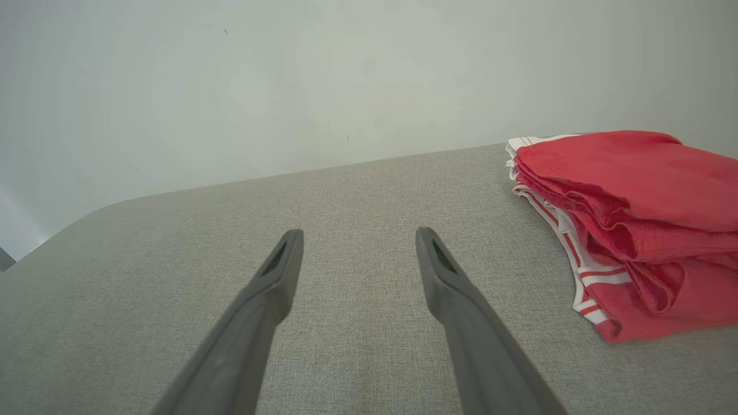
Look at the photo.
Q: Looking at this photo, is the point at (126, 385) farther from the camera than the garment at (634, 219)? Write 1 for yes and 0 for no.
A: 1
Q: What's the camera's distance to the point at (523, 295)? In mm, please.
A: 203
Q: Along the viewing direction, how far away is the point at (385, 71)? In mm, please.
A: 533
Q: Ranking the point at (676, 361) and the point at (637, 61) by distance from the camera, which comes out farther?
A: point at (637, 61)
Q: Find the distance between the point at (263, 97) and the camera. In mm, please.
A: 581
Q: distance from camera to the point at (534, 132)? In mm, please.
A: 563
